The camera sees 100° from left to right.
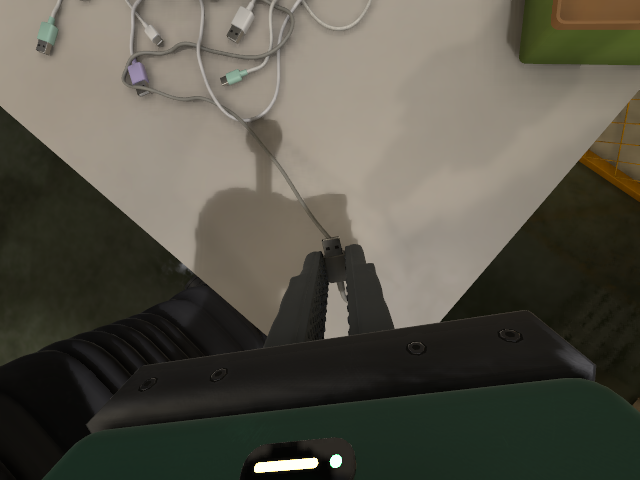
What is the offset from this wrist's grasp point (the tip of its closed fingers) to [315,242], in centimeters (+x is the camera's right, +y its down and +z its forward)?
(-1.6, -1.4, 7.1)

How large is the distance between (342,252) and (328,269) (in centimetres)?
1.5

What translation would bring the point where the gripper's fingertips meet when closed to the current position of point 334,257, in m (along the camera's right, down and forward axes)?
(-0.002, -0.005, -0.008)

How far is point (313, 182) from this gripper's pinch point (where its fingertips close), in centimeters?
10.3

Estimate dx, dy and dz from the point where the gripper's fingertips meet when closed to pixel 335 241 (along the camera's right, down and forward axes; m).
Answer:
(-0.001, -0.016, -0.010)

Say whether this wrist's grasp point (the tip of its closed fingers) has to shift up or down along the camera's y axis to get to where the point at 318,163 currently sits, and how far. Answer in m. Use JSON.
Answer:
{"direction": "up", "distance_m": 0.090}

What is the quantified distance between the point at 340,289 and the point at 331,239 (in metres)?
0.04

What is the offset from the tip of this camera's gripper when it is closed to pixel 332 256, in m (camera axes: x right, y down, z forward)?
(-0.003, -0.006, -0.008)

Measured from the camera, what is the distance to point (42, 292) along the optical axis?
1.19 m

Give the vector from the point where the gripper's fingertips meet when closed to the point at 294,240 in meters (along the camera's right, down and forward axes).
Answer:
(-0.036, -0.016, 0.074)

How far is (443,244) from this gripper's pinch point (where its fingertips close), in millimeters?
115

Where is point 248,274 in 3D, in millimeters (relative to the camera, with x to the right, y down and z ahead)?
(-71, 34, 265)

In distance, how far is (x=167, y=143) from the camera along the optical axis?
0.903 ft

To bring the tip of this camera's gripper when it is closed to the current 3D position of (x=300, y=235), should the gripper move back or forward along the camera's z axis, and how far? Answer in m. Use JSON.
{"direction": "forward", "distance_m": 0.073}

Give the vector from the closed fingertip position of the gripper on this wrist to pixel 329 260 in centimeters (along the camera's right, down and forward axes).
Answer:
(-0.5, -0.3, -0.7)

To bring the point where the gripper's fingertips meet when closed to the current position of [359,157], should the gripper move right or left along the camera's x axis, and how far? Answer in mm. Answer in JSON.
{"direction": "right", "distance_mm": 25}

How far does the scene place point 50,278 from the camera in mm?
1187

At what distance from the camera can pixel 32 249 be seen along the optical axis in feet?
3.93

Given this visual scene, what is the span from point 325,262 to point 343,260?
1.2 centimetres

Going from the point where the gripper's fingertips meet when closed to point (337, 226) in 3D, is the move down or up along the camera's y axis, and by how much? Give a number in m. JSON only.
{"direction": "up", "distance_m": 0.029}
